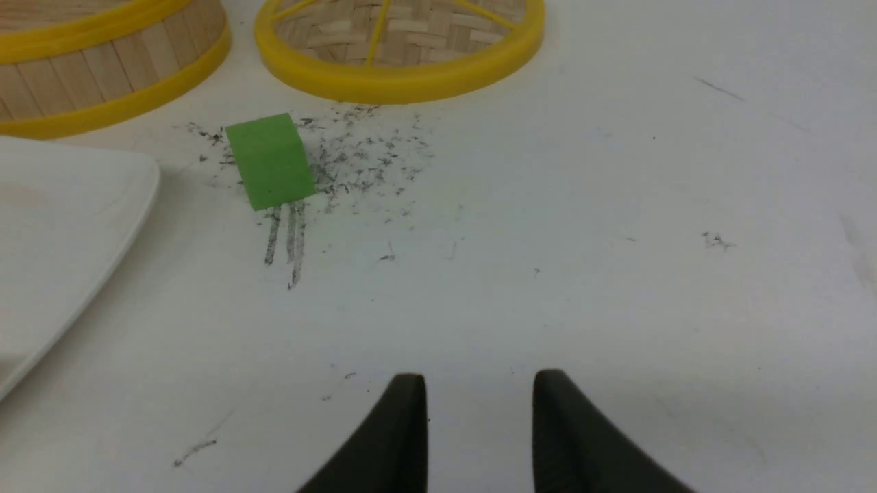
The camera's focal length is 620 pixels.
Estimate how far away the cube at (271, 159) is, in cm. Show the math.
Physical size ≈ 4.7 cm
Opposite edges: (258, 119), (285, 202)
Size in pixels = √((285 − 258)² + (202 − 119)²) = 87 px
Distance from the camera = focal length × physical size ÷ size in pixels = 620 × 4.7 ÷ 87 = 33.5 cm
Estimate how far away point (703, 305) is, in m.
0.279
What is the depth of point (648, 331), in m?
0.269
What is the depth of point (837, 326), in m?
0.269
